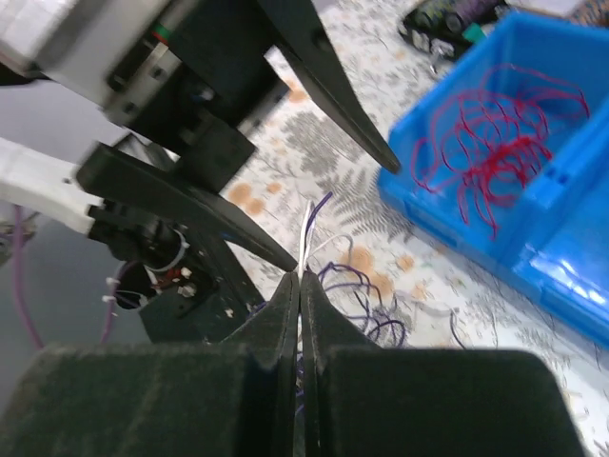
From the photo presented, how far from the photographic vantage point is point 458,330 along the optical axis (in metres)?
0.372

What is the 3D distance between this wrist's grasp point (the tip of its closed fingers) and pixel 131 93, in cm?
10.7

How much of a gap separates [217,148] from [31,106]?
576mm

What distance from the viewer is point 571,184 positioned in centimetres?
30.4

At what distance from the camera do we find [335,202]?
49.7 cm

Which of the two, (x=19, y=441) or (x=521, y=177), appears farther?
(x=521, y=177)

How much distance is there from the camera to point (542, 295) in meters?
0.324

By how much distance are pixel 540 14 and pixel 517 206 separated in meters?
0.372

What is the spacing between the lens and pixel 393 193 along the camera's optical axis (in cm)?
40.9

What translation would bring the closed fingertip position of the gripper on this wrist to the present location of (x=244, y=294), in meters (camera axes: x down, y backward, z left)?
(0.060, -0.328, 0.076)

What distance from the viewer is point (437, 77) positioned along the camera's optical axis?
21.54 inches

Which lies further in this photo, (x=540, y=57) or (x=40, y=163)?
(x=540, y=57)

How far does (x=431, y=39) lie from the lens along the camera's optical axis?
543 millimetres

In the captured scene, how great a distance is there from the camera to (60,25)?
11.4 cm

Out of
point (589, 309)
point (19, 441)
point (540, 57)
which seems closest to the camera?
point (19, 441)

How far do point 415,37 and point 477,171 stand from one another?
0.862ft

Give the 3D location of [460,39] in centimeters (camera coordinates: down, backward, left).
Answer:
(-26.9, -51.5, -21.6)

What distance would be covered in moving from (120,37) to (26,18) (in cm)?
3.3

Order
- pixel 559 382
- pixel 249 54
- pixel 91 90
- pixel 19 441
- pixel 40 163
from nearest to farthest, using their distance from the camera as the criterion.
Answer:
1. pixel 19 441
2. pixel 91 90
3. pixel 249 54
4. pixel 559 382
5. pixel 40 163

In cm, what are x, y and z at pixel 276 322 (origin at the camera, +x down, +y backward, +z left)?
(2.2, -9.2, 0.7)

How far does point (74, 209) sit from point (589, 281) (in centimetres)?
52.2

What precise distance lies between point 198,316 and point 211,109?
343mm

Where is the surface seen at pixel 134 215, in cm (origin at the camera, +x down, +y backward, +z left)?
(-2.0, -42.7, 19.5)

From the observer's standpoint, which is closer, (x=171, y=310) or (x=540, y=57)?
(x=540, y=57)

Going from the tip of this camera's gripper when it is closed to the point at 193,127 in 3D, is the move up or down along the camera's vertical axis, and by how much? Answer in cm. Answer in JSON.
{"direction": "up", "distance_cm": 7.5}

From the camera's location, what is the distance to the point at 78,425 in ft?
0.098

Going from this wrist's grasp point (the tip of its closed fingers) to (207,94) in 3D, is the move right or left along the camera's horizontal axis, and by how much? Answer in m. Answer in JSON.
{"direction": "left", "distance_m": 0.047}
